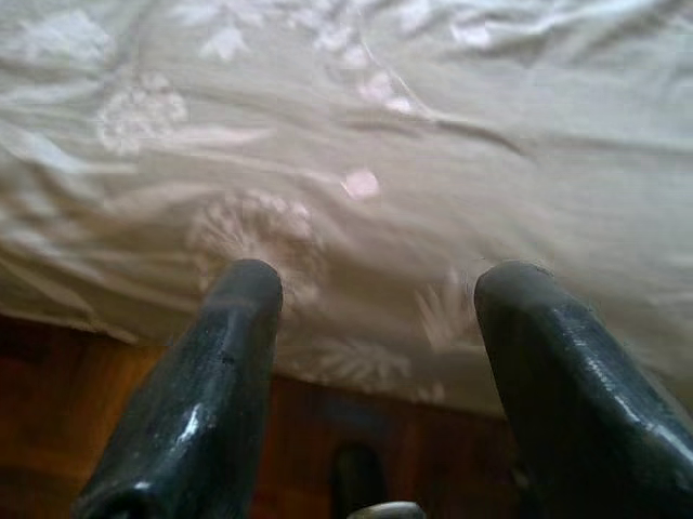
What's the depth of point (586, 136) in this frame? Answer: 302mm.
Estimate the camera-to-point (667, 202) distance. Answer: 287mm.
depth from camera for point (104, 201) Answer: 280mm.
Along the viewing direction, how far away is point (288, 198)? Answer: 280mm.
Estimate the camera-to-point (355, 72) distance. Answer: 312mm.
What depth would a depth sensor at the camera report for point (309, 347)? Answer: 316mm.
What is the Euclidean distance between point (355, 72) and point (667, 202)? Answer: 230mm.
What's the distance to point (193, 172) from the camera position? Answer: 283mm.
